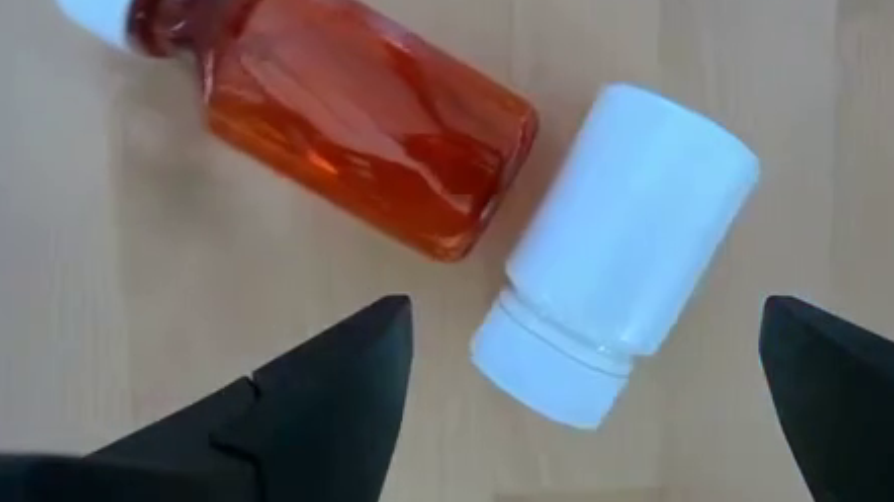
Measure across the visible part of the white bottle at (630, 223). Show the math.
Real size ≈ 7.5 cm
Edge pixels: (530, 407), (692, 112)
Size in the image = √((692 - 530)² + (407 - 112)²) = 337 px
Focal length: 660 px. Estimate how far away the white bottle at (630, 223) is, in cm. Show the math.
Depth = focal length · real size / size in the image = 660 · 7.5 / 337 = 14.7 cm
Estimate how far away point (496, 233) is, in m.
0.179
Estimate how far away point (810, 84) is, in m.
0.182
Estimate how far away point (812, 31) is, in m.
0.180
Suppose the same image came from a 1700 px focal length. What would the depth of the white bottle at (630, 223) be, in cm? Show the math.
Depth = focal length · real size / size in the image = 1700 · 7.5 / 337 = 37.8 cm
